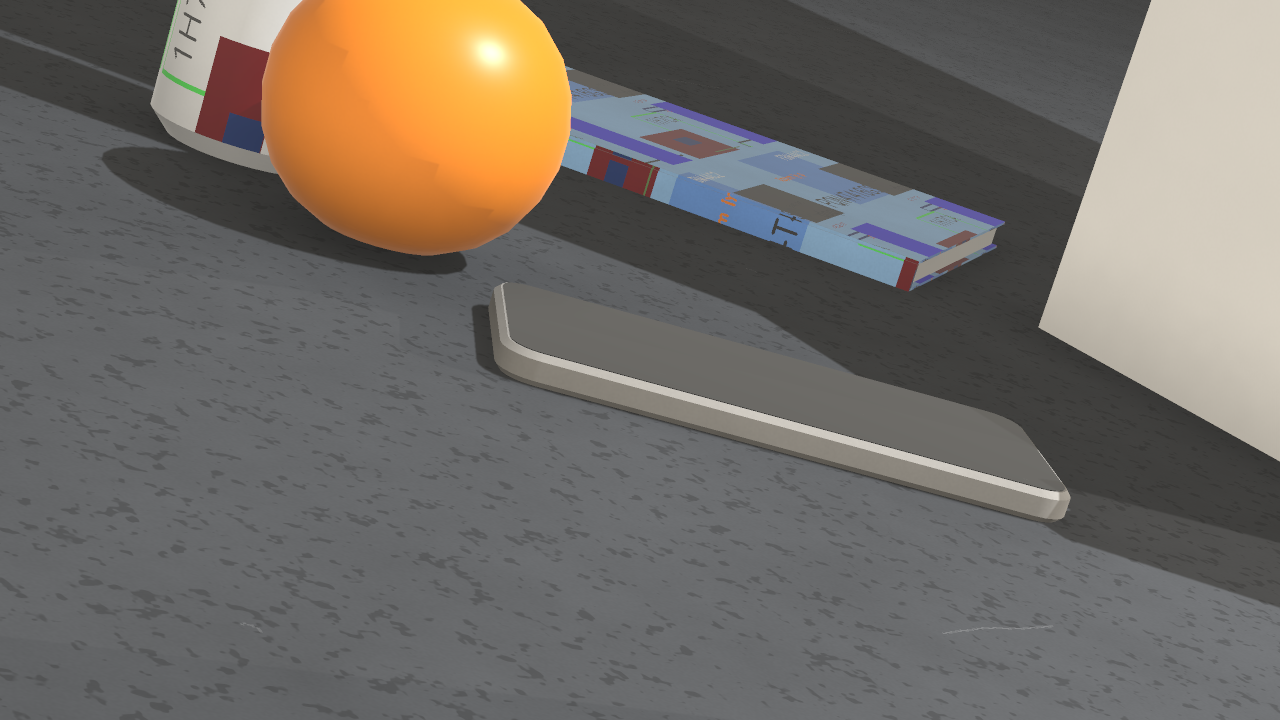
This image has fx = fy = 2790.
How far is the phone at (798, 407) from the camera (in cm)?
69.0
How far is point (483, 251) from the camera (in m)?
0.784
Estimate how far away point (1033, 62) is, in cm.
182.5
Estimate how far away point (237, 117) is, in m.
0.788
